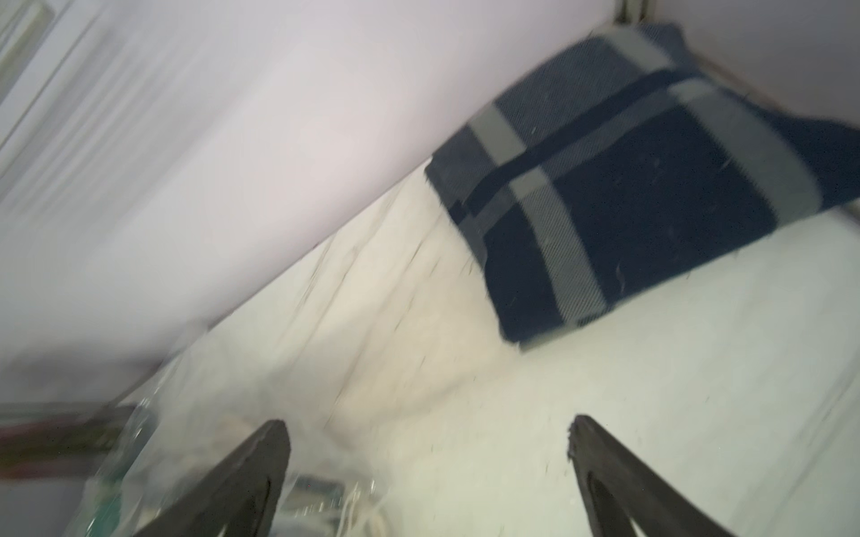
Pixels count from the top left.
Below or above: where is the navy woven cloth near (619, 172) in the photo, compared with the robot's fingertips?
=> The navy woven cloth near (619, 172) appears above the robot's fingertips in the photo.
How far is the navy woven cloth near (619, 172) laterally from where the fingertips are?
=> From here, 6.4 in to the right.
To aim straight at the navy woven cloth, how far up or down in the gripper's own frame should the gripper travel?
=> Nudge it 1.5 in up.
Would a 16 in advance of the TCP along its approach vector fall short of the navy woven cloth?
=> No.
